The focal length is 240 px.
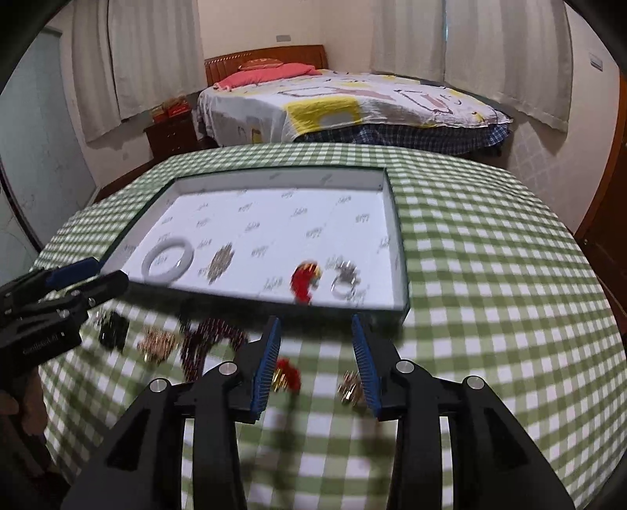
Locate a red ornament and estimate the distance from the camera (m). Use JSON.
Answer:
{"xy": [305, 281], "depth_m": 0.197}

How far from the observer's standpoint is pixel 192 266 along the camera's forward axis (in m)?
0.230

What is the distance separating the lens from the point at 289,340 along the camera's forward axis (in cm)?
17.2

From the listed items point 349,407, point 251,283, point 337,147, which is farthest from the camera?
point 337,147

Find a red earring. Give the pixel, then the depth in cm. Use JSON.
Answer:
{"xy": [288, 375], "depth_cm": 14.5}

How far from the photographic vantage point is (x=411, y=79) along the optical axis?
1.336 meters

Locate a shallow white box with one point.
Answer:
[395,237]

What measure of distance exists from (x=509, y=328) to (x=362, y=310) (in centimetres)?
14.4

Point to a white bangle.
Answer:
(169, 261)

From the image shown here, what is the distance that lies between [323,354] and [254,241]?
5.59 inches

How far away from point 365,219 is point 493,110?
56.75 inches

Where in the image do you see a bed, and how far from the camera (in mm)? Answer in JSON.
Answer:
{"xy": [345, 102], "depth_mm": 537}

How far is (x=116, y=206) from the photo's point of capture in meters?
0.372

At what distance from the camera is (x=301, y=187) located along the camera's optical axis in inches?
12.47

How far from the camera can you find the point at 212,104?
1.269m

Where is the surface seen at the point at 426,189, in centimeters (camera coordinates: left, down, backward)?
(-15.8, -10.5, -31.0)

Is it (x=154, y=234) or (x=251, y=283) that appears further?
(x=154, y=234)

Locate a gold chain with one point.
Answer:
[157, 344]

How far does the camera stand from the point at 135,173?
6.006 feet

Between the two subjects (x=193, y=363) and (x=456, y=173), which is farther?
(x=456, y=173)

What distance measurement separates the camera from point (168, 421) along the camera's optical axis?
0.168ft

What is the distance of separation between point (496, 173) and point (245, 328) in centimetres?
56.5

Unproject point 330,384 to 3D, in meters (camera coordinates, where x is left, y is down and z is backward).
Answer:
(-0.010, 0.082, -0.148)
